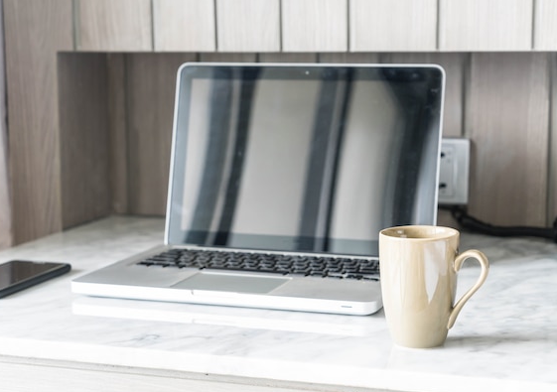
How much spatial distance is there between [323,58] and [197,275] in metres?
0.53

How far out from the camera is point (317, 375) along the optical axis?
31.9 inches

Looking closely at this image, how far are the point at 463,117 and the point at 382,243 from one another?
62cm

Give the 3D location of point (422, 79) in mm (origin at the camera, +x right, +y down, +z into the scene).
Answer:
(200, -161, 1196)

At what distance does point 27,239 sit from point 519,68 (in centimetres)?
86

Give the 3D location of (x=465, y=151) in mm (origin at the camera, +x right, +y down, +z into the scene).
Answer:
(305, -73, 1404)

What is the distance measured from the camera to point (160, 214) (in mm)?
1579

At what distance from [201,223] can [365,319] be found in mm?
395

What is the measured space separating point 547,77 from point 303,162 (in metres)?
0.43

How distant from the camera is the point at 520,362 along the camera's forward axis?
0.80 meters

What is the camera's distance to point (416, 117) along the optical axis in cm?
120

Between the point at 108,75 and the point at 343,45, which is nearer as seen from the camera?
the point at 343,45

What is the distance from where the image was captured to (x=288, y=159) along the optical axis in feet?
4.10

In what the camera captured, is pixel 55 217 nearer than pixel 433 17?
No

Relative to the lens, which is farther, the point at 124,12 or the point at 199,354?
the point at 124,12

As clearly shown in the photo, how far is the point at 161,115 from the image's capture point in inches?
61.3

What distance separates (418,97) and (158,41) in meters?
0.42

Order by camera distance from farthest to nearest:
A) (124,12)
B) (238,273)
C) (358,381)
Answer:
(124,12) > (238,273) > (358,381)

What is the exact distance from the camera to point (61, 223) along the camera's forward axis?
147 centimetres

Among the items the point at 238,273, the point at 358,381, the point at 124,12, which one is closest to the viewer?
the point at 358,381

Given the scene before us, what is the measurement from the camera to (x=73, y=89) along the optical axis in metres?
1.48

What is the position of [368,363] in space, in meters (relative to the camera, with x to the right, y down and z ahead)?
(0.09, 0.16, 0.81)

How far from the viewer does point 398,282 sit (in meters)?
0.84
